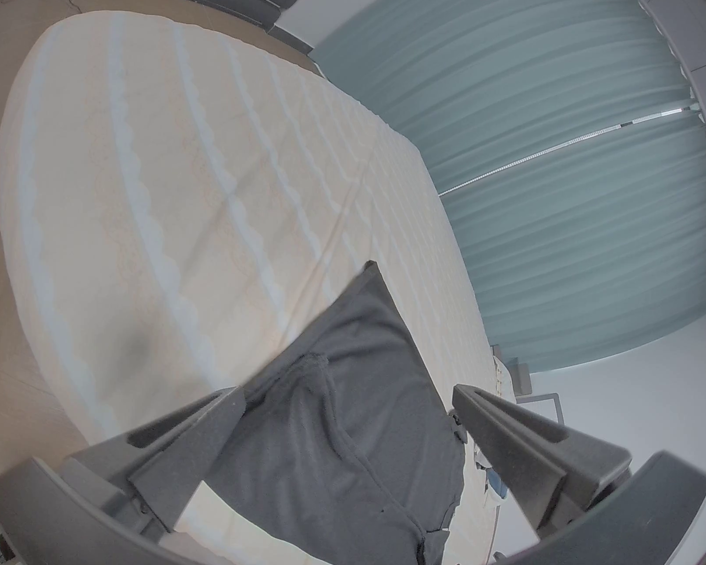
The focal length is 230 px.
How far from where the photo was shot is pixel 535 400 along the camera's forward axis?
4.589 ft

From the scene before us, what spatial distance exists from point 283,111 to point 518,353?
227.0 centimetres

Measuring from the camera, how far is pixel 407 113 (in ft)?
4.432

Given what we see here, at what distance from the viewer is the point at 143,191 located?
11.3 centimetres

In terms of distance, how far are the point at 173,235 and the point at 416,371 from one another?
1.213 ft

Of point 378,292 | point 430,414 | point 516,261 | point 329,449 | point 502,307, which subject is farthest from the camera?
point 502,307

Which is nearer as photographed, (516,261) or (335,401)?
(335,401)

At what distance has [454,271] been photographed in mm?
917

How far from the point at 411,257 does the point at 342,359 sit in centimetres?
33.3

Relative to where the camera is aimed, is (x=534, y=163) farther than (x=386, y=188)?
Yes

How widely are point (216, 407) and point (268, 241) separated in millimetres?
154

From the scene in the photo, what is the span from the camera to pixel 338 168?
345 mm

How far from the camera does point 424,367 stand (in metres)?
0.390

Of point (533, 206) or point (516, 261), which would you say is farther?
point (516, 261)

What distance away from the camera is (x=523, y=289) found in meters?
1.440

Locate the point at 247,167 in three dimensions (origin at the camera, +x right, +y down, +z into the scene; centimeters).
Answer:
(-10.3, -11.3, 19.5)

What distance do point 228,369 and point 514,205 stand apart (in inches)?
67.29

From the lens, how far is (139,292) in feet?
0.343

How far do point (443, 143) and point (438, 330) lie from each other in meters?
1.384

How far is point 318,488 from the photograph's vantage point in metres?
0.154

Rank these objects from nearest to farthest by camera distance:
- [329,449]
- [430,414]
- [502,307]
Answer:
[329,449]
[430,414]
[502,307]

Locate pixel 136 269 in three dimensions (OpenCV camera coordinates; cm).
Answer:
(-13.2, -0.8, 10.5)

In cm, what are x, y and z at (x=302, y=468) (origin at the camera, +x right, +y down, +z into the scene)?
(-4.0, 15.1, 15.0)
